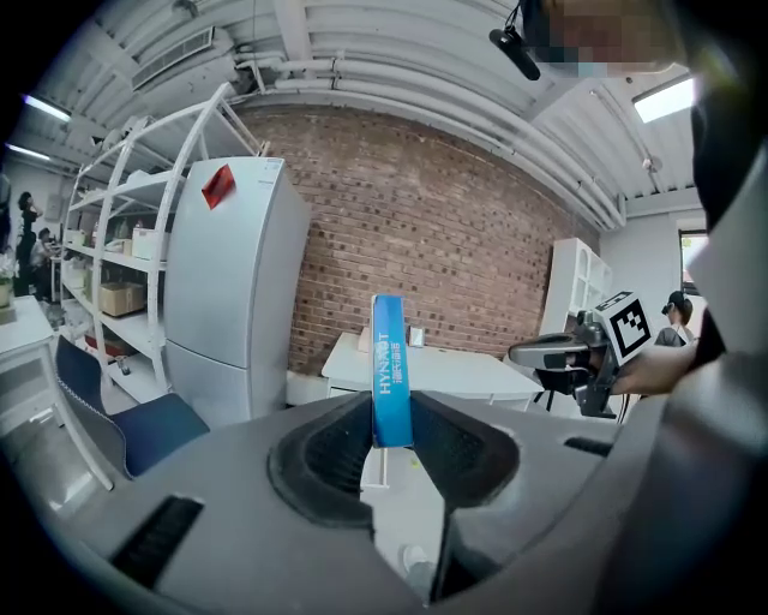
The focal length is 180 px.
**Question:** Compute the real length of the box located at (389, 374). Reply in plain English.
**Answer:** Estimated 10.5 centimetres.

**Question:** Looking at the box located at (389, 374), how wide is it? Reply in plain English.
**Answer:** The box located at (389, 374): about 2.3 centimetres.

